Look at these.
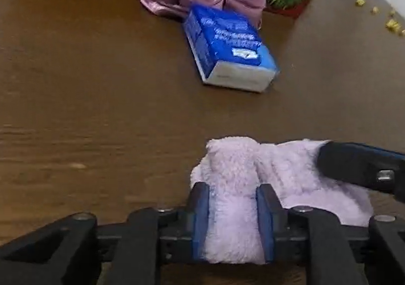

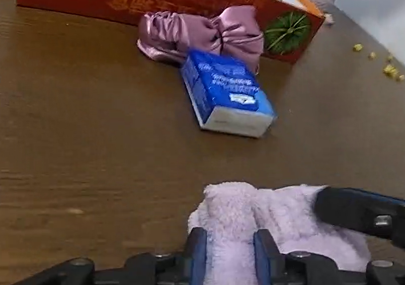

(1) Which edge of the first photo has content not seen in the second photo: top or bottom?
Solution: Bottom.
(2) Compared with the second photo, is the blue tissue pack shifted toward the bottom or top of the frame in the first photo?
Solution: Top.
